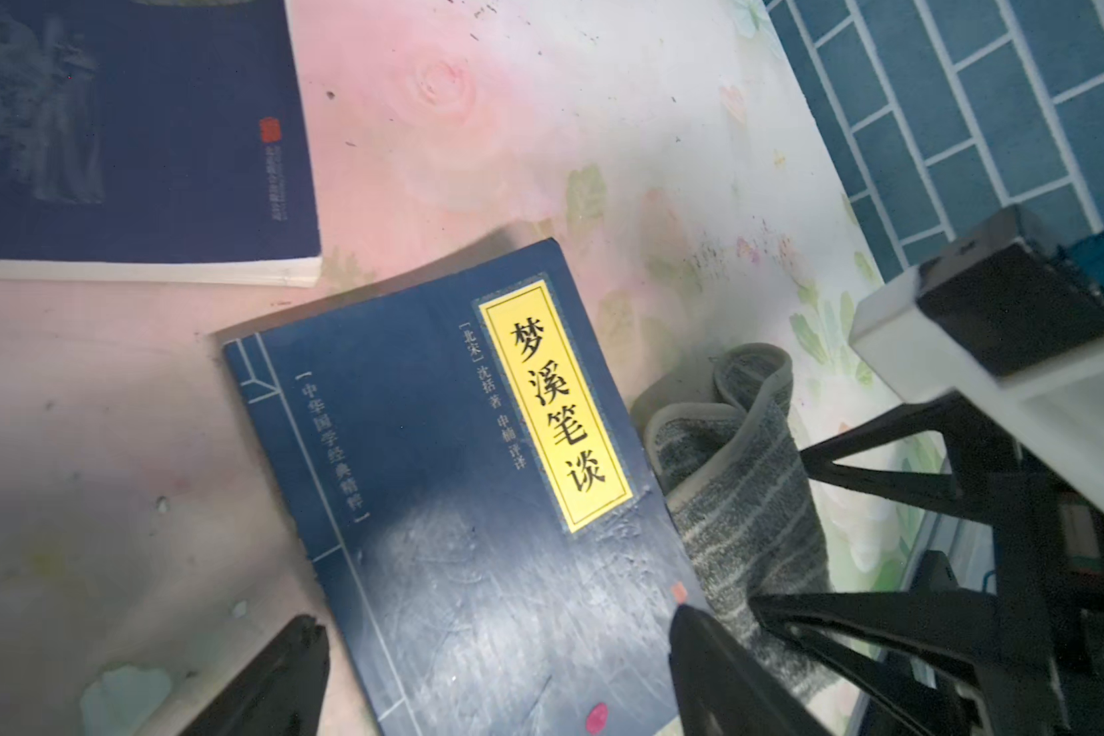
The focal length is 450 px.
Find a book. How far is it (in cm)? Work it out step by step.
Position in the image: (447, 437)
Endpoints: (321, 583), (642, 451)
Size in the image = √((642 − 321)² + (583 − 451)²) = 347 px
Real size ≈ 12.2 cm
Distance = focal length × real size / size in the image = 450 × 12.2 / 347 = 15.8 cm
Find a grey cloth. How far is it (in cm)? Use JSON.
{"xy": [763, 537], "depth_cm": 20.5}
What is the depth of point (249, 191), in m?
0.135
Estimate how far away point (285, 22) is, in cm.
14.4
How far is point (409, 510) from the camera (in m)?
0.146
